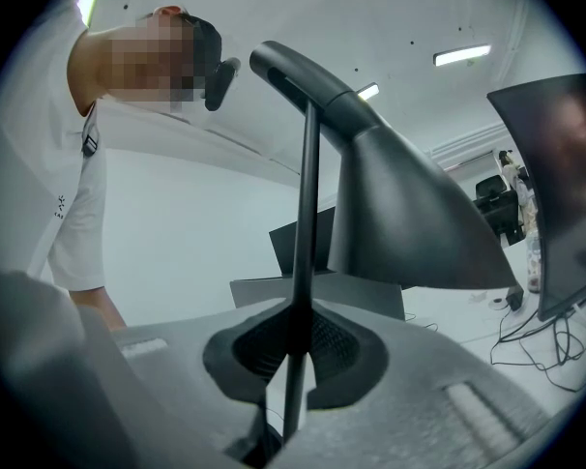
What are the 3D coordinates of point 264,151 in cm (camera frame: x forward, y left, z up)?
(286.2, 62.5, 179.8)

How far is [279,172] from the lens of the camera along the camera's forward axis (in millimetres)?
3107

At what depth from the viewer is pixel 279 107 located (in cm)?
195.5

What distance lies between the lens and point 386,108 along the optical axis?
7.008 ft

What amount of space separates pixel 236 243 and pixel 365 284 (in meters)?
1.684

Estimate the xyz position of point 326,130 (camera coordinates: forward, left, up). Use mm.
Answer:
(116, -31, 97)

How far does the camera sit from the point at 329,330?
0.245ft

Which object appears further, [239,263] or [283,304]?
[239,263]

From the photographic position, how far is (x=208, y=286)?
4.396 feet

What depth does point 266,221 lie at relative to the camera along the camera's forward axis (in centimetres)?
228.8

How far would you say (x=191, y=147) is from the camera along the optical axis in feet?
5.647

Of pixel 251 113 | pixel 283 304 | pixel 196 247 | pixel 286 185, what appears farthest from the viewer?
pixel 286 185

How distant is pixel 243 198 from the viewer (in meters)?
2.110

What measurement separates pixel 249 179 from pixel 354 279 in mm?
2447

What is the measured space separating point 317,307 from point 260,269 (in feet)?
6.182

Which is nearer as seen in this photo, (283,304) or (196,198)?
(283,304)

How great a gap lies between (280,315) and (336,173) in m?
3.479

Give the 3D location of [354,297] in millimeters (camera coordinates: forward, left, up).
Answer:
(357, -163, -169)

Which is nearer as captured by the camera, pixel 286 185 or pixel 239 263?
pixel 239 263

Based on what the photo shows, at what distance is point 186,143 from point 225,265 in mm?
1882

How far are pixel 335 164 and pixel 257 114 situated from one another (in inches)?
77.01

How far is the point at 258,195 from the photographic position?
7.815ft

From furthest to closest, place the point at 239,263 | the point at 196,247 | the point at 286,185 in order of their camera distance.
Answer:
the point at 286,185 > the point at 239,263 > the point at 196,247
